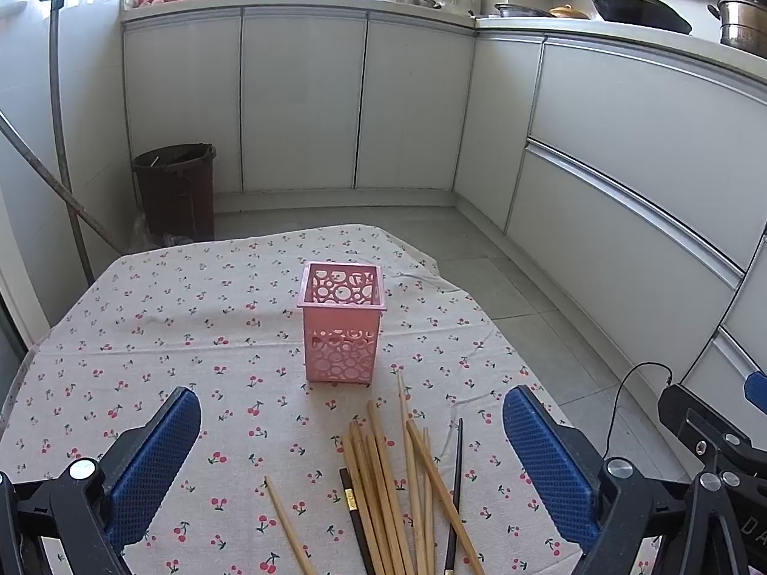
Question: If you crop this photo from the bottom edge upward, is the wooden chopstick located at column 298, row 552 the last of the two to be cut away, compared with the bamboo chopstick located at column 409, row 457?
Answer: no

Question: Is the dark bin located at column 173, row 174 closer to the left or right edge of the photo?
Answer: left

